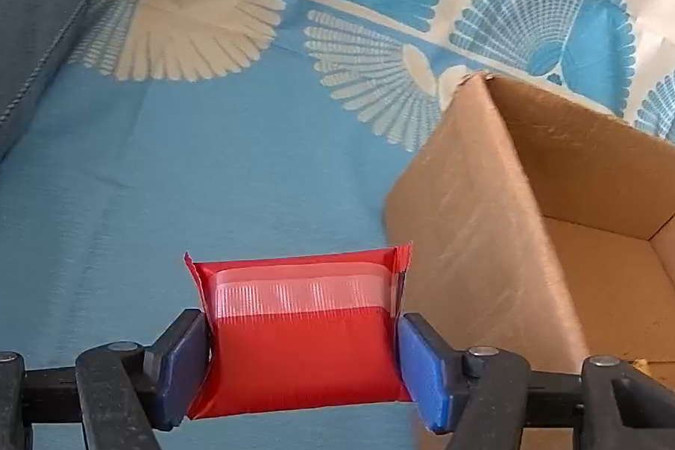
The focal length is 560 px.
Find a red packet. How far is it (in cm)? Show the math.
Position in the image: (301, 348)
Edge pixels: (295, 258), (303, 409)
Size in the image = sqrt((303 - 295)^2 + (409 - 258)^2) = 151 px
True size: about 4.1 cm
Distance from the camera = focal length * true size / size in the image = 560 * 4.1 / 151 = 15.2 cm
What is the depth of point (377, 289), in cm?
14.7
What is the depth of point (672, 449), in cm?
5.9
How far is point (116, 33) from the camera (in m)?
0.438
